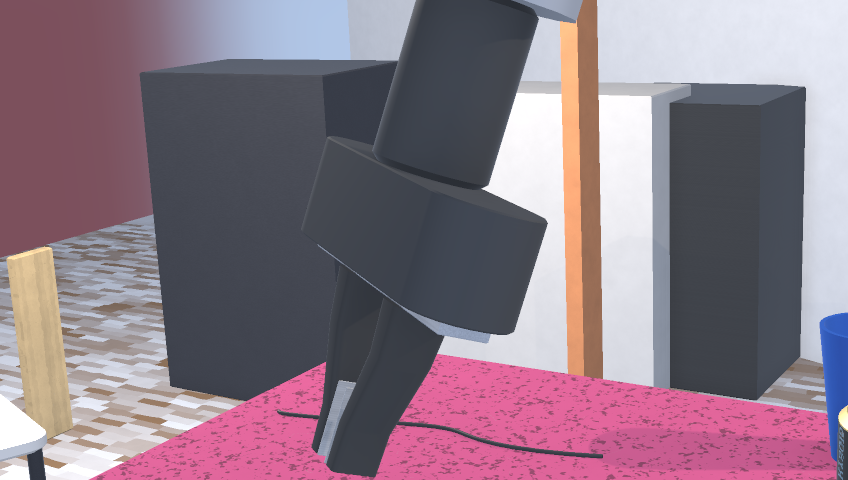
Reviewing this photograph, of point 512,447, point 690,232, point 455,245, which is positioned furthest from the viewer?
point 690,232

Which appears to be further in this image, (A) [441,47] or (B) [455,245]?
(A) [441,47]

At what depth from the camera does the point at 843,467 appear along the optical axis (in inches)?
25.45

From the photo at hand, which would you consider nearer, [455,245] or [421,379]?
[455,245]

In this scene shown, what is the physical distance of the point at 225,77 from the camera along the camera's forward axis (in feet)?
11.446

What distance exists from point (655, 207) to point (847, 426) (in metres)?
2.847

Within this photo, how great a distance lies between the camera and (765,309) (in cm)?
352.3

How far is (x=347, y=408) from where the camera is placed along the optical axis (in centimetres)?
53.0

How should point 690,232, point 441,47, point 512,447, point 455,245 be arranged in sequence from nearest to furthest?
point 455,245
point 441,47
point 512,447
point 690,232

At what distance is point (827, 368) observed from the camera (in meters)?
0.844

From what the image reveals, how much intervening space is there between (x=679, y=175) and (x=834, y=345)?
2720 mm

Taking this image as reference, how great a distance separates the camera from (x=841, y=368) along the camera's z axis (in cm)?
83.0

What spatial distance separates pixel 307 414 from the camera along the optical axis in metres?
0.984

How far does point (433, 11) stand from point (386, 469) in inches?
17.89

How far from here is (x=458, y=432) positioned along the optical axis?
93.6cm

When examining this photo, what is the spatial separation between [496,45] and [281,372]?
3180mm

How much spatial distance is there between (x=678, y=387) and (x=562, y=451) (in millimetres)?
2844

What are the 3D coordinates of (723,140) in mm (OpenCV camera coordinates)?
(810, -269, 3413)

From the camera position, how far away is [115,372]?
13.257 feet

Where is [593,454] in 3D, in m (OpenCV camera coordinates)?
(0.118, 0.150, 0.882)

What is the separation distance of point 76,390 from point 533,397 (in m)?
3.126

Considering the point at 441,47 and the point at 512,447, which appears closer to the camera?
the point at 441,47

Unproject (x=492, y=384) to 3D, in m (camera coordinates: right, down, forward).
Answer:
(0.056, 0.119, 1.040)
